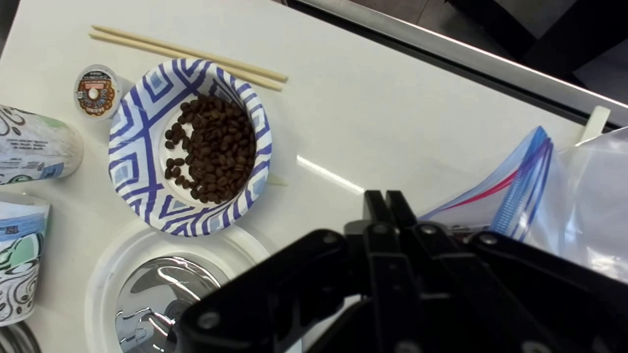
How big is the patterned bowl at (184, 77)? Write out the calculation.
Real size ≈ 14.7 cm
Opposite edges: (146, 222), (233, 77)
Apparent size = √((233 - 146)² + (222 - 77)²) = 169 px
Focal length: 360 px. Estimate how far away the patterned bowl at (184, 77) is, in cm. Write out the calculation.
Depth = focal length × real size / apparent size = 360 × 14.7 / 169 = 31.3 cm
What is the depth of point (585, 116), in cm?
28.8
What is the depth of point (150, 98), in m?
0.323
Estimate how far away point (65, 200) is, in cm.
38.7
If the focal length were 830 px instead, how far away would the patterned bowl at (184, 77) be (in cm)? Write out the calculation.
Depth = focal length × real size / apparent size = 830 × 14.7 / 169 = 72.2 cm
